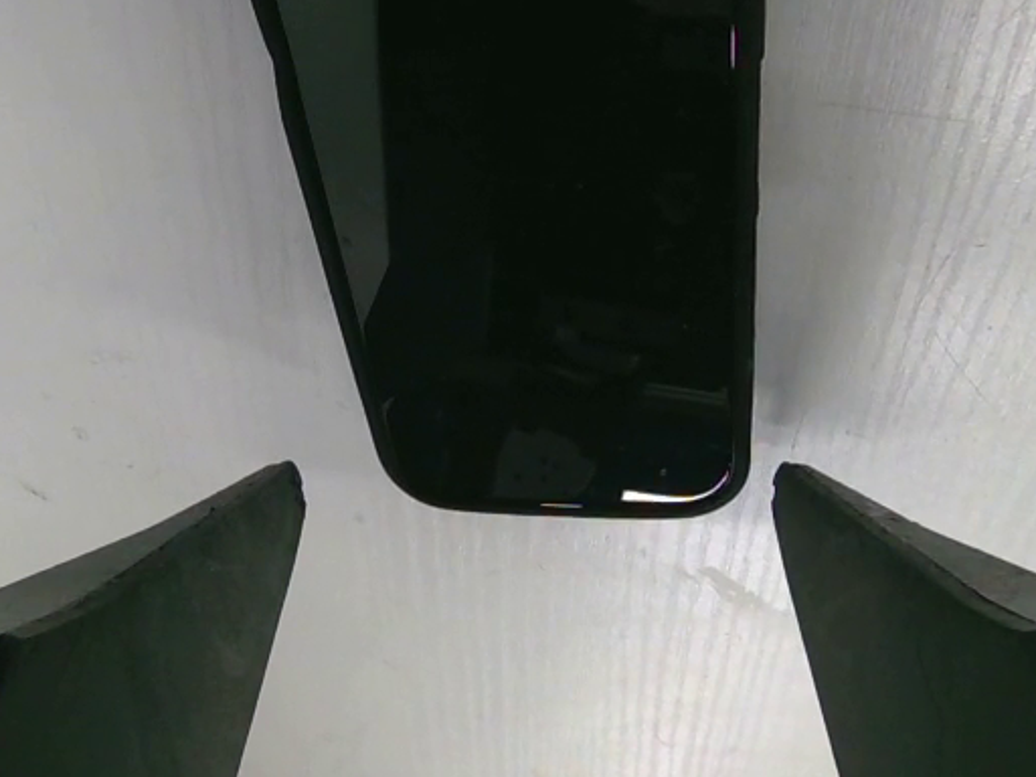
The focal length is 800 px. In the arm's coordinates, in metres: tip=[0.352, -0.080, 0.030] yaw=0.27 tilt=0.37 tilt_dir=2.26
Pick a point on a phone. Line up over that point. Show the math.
Phone: at (521, 73)
Going straight down, the gripper lands at: (544, 451)
Error right in the image ≈ -0.003 m
Error up in the image ≈ 0.071 m
Image right, in the arm's axes = (cos(yaw), sin(yaw)) = (cos(0.27), sin(0.27)) = (0.964, 0.267)
Image up, in the arm's axes = (-sin(yaw), cos(yaw)) = (-0.267, 0.964)
Move = error right × image right + error up × image up = -0.003 × (0.964, 0.267) + 0.071 × (-0.267, 0.964) = (-0.022, 0.068) m
Goal = tip + move = (0.352, -0.080) + (-0.022, 0.068) = (0.330, -0.012) m
Distance to move = √((-0.022)² + 0.068²) = 0.071 m
Lined up before moving (within 0.02 m)? 0.071 ≥ 0.02, so no
